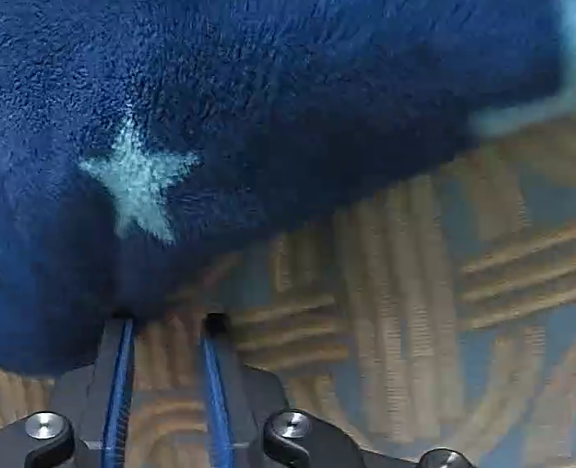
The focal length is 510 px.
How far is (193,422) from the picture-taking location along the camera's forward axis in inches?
5.22

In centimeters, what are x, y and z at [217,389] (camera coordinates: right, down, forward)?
(-1.2, 2.9, 9.2)

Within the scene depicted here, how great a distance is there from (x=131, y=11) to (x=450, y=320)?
3.88 inches

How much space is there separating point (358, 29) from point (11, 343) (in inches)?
4.53

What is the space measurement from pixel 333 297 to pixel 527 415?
56 mm

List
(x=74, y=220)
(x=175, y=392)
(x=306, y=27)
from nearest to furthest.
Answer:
(x=306, y=27)
(x=74, y=220)
(x=175, y=392)

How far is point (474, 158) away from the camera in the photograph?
0.356 feet

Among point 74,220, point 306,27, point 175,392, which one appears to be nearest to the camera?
point 306,27

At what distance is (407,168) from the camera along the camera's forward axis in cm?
10.1

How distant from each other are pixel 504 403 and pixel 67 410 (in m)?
0.092

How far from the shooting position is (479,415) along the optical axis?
107 millimetres

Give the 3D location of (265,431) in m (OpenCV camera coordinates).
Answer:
(-0.003, 0.033, 0.080)

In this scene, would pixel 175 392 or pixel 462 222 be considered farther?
pixel 175 392

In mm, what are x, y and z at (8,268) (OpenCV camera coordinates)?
(-71, 10, 116)

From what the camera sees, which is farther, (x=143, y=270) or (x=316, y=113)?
(x=143, y=270)

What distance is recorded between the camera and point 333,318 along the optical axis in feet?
0.390

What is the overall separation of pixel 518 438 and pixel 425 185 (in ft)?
0.207

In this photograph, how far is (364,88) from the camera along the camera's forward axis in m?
0.087

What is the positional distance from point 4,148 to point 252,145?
67mm

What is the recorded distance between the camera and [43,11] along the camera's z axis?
0.359 ft

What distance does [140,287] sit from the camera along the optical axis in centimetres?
11.5

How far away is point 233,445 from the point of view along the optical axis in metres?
0.077

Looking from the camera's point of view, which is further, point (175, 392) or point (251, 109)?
point (175, 392)
